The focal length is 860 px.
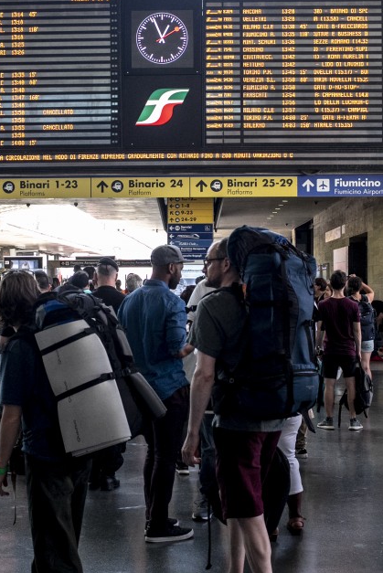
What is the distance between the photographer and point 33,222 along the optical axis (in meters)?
30.2

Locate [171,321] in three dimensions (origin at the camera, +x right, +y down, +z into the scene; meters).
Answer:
(-0.13, 0.22, 5.44)

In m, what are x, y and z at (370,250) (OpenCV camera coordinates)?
(3.68, -0.73, 17.72)

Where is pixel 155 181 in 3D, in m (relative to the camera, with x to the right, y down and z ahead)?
(-0.54, -1.59, 13.07)

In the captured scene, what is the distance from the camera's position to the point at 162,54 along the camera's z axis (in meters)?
12.6

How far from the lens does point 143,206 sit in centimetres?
2015

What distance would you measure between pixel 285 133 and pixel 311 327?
350 inches

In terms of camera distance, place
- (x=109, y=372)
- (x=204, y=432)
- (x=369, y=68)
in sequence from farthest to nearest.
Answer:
(x=369, y=68) → (x=204, y=432) → (x=109, y=372)

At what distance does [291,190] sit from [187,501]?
7237mm

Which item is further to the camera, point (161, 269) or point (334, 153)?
point (334, 153)

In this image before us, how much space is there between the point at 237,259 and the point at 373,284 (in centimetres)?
1402

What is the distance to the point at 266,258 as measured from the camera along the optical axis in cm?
378

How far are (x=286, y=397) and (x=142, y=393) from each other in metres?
0.75

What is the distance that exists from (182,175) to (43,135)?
7.05ft

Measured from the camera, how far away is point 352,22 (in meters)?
12.6

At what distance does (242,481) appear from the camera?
12.5 feet

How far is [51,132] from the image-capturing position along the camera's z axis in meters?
12.7

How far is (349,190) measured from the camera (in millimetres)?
12824

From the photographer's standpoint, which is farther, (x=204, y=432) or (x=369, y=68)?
(x=369, y=68)

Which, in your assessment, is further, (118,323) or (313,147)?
(313,147)

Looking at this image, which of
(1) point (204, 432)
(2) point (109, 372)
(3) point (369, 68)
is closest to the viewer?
(2) point (109, 372)

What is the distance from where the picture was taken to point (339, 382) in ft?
46.2

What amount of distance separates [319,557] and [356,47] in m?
9.26
